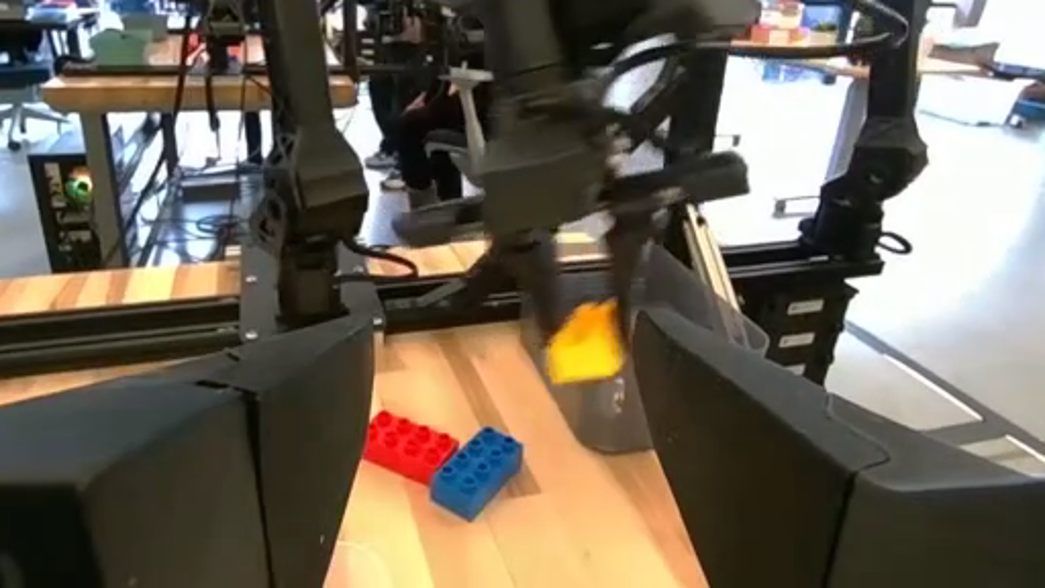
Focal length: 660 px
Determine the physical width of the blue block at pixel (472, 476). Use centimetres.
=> 3.6 cm
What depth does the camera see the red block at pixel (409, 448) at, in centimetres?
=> 44.2 cm
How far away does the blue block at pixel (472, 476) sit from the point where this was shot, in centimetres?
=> 41.9 cm
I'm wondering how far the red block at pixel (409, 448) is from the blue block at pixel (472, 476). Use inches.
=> 1.9 in
